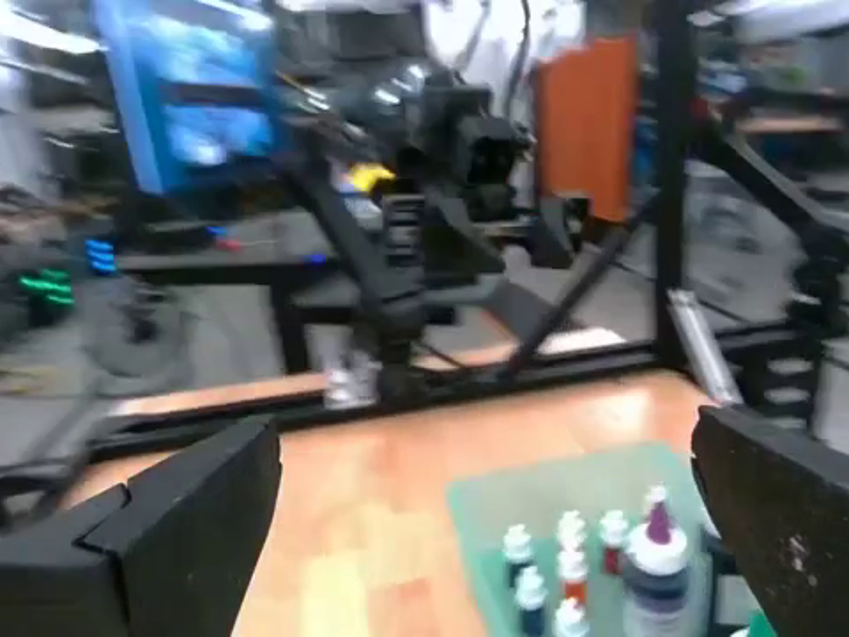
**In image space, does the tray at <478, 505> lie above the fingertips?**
No.

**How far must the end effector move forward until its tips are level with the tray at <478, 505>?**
Still 31.4 centimetres.

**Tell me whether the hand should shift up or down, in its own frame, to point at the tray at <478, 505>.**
Move the gripper down.

